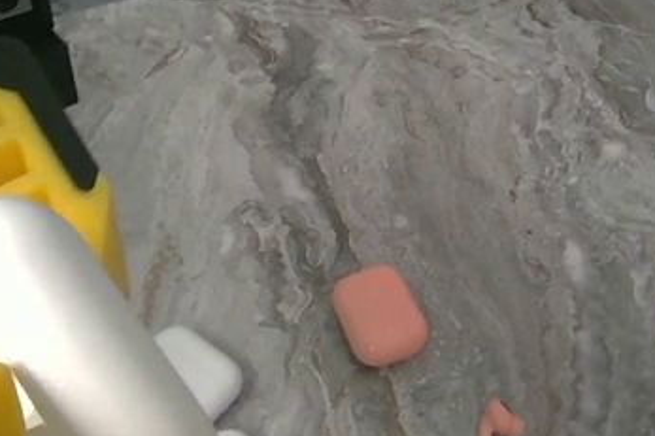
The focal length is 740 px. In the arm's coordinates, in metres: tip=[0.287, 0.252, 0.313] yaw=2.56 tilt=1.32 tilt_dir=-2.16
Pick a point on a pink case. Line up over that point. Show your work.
Pink case: pixel (378, 318)
Going straight down, the gripper lands: below the image
Gap right in the image ≈ 0.017 m
Gap up in the image ≈ 0.199 m
Image right, in the arm's axes = (cos(yaw), sin(yaw)) = (cos(2.56), sin(2.56)) = (-0.836, 0.549)
Image up, in the arm's axes = (-sin(yaw), cos(yaw)) = (-0.549, -0.836)
Move = gap right * image right + gap up * image up = 0.017 * (-0.836, 0.549) + 0.199 * (-0.549, -0.836) = (-0.123, -0.157) m
Target = tip + move = (0.287, 0.252) + (-0.123, -0.157) = (0.164, 0.095) m
Distance to move = sqrt((-0.123)^2 + (-0.157)^2) = 0.199 m
Lined up before the move (within 0.02 m)? 0.199 >= 0.02, so no
